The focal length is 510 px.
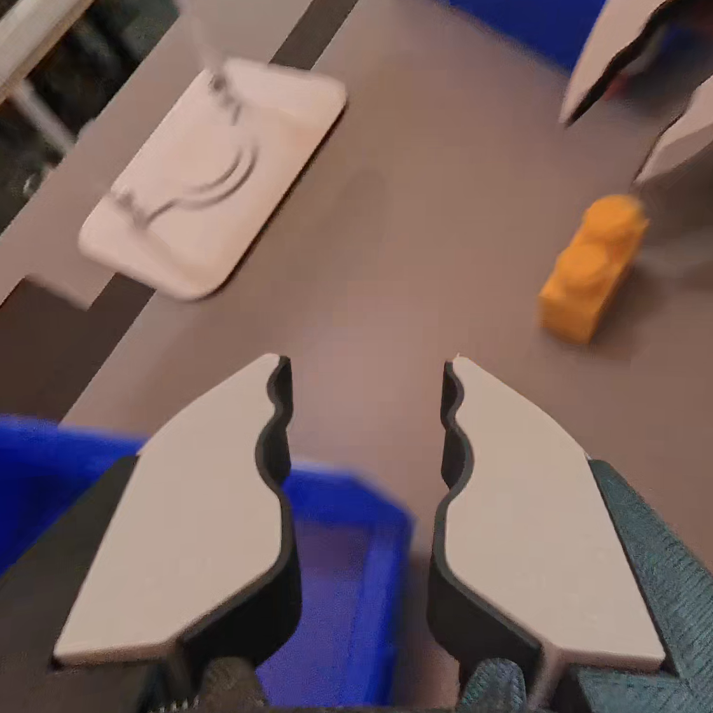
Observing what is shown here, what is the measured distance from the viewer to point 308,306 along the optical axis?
37.1cm

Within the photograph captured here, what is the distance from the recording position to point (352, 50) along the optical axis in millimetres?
475

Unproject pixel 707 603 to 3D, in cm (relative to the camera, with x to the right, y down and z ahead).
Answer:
(4.7, 3.3, 6.4)

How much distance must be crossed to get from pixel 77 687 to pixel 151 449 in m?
0.042

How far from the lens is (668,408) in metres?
0.276

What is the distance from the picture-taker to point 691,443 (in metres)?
0.265

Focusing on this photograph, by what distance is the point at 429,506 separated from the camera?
288 mm

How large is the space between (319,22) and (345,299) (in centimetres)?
30.2

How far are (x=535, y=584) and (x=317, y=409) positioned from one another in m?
0.272

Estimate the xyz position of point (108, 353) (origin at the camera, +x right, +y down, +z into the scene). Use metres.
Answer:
(-0.191, 0.000, 0.404)

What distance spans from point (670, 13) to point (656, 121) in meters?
0.118

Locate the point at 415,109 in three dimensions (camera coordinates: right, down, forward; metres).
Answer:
(0.048, -0.194, 0.425)

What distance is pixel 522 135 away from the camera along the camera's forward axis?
385mm

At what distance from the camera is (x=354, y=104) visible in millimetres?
446

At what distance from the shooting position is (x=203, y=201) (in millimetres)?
432

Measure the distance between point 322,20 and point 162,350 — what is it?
0.345 metres

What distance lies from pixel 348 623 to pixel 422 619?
0.133ft

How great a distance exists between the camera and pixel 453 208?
14.70 inches
